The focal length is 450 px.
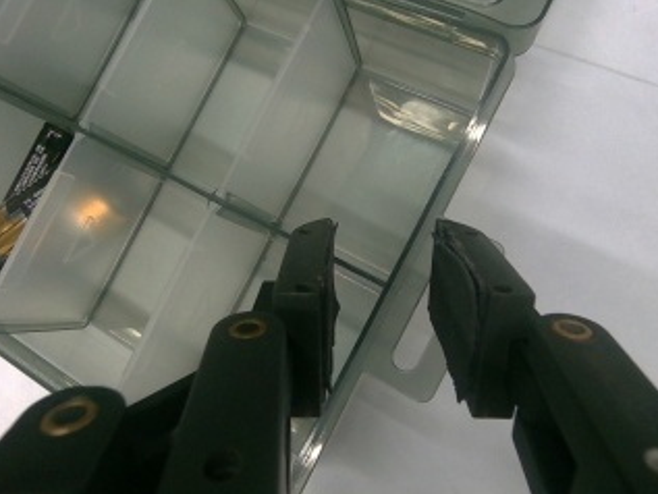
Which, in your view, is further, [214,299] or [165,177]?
[165,177]

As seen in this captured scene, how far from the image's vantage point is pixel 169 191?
0.165m

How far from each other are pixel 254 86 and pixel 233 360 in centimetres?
12.4

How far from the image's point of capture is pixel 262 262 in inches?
6.04

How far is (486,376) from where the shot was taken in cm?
7.3

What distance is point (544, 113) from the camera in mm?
140

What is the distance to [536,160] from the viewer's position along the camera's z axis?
138 millimetres

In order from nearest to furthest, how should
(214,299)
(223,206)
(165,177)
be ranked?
(223,206), (214,299), (165,177)

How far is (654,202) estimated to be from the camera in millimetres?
129

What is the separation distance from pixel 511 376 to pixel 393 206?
82 millimetres

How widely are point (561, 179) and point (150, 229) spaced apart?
140mm

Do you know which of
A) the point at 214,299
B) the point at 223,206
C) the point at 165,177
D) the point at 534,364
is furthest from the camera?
the point at 165,177

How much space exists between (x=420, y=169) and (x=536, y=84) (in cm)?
4.6

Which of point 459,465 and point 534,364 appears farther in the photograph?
point 459,465

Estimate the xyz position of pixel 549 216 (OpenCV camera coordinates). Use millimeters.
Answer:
(68, -9, 135)

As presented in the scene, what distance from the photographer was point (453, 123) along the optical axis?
144 millimetres

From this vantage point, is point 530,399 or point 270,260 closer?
point 530,399

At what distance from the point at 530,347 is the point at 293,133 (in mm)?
93

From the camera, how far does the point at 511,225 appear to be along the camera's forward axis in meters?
0.138

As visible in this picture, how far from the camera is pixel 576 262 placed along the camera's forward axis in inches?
5.19

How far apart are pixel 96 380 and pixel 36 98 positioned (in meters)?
0.102

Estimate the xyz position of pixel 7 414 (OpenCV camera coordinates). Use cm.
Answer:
(-11.9, 6.2, 17.1)

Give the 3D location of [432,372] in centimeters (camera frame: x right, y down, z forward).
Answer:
(2.5, 3.0, 10.6)
